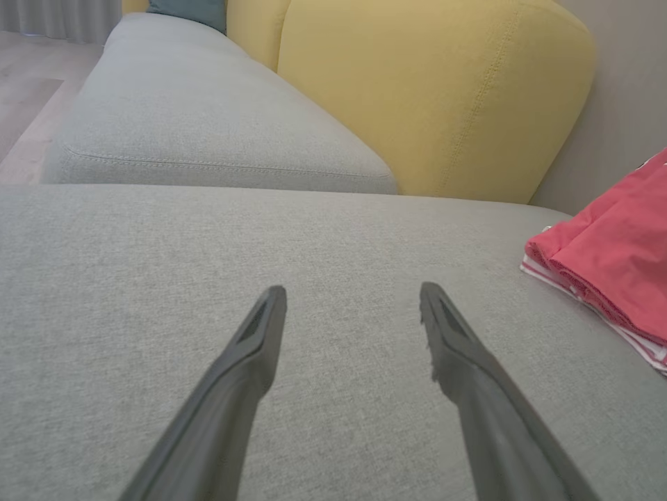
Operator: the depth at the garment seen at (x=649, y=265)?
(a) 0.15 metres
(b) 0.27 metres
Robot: (b) 0.27 metres
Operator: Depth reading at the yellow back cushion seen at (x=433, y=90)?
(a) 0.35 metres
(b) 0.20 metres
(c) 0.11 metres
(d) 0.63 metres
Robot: (d) 0.63 metres
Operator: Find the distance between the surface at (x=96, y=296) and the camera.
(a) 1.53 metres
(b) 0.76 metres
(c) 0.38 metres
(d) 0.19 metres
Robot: (d) 0.19 metres
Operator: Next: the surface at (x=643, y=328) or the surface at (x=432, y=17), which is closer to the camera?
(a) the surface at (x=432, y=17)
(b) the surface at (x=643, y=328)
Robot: (b) the surface at (x=643, y=328)
